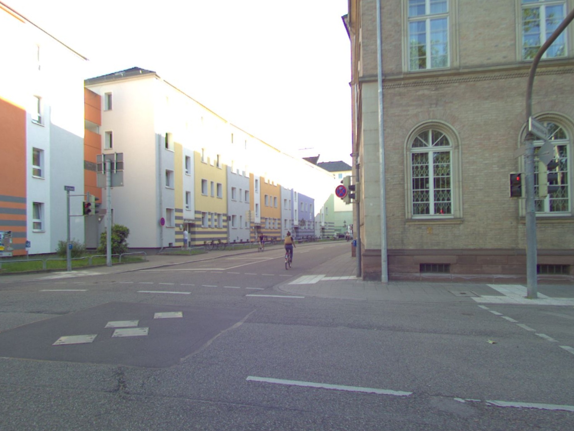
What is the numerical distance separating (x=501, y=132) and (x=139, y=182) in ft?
75.2

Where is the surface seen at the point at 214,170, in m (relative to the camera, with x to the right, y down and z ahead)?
(-6.71, -4.05, 37.90)

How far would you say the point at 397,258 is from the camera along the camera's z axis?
12422 millimetres

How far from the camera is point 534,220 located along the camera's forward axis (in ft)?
32.7

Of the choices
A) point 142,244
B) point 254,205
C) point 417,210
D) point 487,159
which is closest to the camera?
point 487,159

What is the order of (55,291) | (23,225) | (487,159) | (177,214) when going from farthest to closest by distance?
(177,214)
(23,225)
(487,159)
(55,291)

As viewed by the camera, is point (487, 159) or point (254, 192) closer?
point (487, 159)

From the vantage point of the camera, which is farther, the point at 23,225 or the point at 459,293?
the point at 23,225

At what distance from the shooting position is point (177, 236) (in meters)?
30.8

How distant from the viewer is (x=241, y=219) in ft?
144

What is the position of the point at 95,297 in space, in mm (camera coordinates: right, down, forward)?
(-4644, 1937, 9701)

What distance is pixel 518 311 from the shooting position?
27.4ft

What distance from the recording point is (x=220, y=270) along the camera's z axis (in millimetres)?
18000

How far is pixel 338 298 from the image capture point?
10.1 m

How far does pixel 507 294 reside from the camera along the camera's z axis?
34.1ft

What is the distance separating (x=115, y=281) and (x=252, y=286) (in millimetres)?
4895

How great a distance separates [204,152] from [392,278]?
27.1 meters

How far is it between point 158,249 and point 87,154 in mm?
8008

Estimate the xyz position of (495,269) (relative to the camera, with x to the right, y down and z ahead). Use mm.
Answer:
(5771, 1465, 12009)

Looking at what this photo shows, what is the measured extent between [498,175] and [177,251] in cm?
2405

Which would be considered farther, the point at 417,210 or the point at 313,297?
the point at 417,210

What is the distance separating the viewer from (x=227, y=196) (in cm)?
4073

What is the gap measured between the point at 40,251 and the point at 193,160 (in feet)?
50.2
